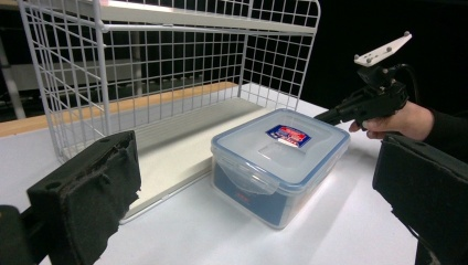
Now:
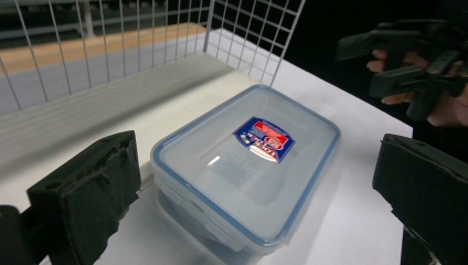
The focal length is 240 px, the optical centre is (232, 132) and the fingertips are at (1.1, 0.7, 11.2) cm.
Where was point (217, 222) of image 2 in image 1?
[258, 175]
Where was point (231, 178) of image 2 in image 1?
[265, 154]
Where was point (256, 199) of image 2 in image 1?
[285, 164]
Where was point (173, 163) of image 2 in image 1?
[227, 145]
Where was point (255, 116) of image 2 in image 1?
[280, 124]
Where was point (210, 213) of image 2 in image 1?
[253, 170]
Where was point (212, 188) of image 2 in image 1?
[253, 157]
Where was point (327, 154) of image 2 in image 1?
[338, 145]
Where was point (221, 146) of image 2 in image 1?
[257, 138]
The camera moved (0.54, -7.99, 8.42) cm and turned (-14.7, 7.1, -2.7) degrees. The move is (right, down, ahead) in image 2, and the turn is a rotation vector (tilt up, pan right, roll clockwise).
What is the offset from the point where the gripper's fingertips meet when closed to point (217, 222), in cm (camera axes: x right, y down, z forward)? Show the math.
Same point in image 1: (258, 175)
Lens distortion: small
Corrected for the turn = (258, 175) rotated by (14.7, -7.1, 2.7) degrees = (227, 113)
Parallax in y = 113 − 222 = -109 px
Pixels from centre = 113 − 132 = -19 px
Depth = (focal length × move down − pixels from centre × move ahead) / parallax = (240 × (-7.99) − (-19) × 8.42) / (-109) = (-1917.6 − (-159.98)) / (-109) = -1757.62 / (-109) = 16.1 cm
Right of the camera = (x − centre x) × depth / focal length = (217 − 232) × 16.1 / 240 = -1.0 cm
Down from the camera = (y − centre y) × depth / focal length = (222 − 132) × 16.1 / 240 = 6.0 cm
Offset = (right, down, depth) − fingertips = (-1.0, 6.0, 16.1) − (1.1, 0.7, 11.2) = (-2.1, 5.3, 4.9) cm
Would the fingertips close on that exact spot? no
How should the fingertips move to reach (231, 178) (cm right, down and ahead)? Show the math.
Same point in image 1: (265, 154)
Lens distortion: small
Corrected for the turn = (265, 154) rotated by (14.7, -7.1, 2.7) degrees = (235, 93)
Parallax in y = 93 − 178 = -85 px
Pixels from centre = 93 − 132 = -39 px
Depth = (focal length × move down − pixels from centre × move ahead) / parallax = (240 × (-7.99) − (-39) × 8.42) / (-85) = (-1917.6 − (-328.38)) / (-85) = -1589.22 / (-85) = 18.7 cm
Right of the camera = (x − centre x) × depth / focal length = (231 − 232) × 18.7 / 240 = -0.1 cm
Down from the camera = (y − centre y) × depth / focal length = (178 − 132) × 18.7 / 240 = 3.6 cm
Offset = (right, down, depth) − fingertips = (-0.1, 3.6, 18.7) − (1.1, 0.7, 11.2) = (-1.2, 2.9, 7.5) cm
Would the fingertips close on that exact spot? no
